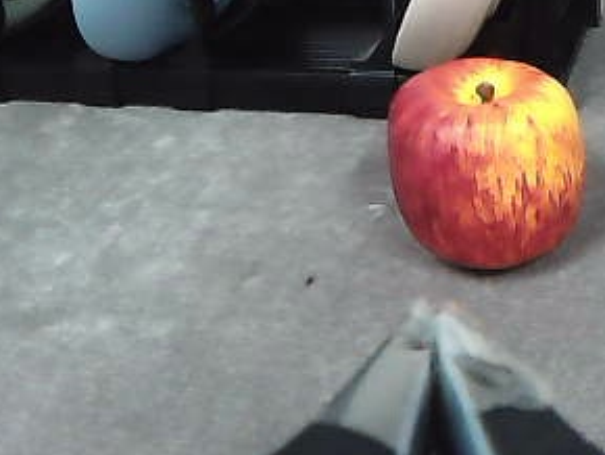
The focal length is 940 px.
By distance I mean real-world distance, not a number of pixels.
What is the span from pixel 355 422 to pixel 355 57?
0.41 metres

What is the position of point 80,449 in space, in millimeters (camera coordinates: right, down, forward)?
(-67, 68, 310)

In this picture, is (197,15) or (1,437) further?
(197,15)

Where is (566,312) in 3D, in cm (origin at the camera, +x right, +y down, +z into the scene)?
(8.8, 2.9, 31.1)

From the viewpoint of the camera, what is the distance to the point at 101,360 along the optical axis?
13.50 inches

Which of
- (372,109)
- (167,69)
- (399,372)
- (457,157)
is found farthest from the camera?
(167,69)

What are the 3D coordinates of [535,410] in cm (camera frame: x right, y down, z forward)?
(2.5, 1.9, 9.9)

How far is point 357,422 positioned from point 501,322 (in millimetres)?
225

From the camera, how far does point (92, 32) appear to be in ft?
1.45

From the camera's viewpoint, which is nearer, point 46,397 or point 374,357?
point 374,357

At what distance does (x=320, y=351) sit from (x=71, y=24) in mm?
333

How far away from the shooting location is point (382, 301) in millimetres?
337

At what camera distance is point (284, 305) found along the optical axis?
34.6cm

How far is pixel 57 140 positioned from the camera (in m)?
0.49

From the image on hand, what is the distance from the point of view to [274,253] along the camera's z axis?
1.222ft

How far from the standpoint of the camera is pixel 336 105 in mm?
451

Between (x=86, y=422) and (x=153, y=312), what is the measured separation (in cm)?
5.2

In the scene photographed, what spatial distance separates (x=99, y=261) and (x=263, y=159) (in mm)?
86

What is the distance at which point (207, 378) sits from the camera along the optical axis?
0.32 m

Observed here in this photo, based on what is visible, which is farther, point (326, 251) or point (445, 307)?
point (326, 251)

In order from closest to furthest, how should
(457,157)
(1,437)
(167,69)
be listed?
(457,157) < (1,437) < (167,69)

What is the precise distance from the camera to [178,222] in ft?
1.32

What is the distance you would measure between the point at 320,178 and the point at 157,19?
0.382 feet
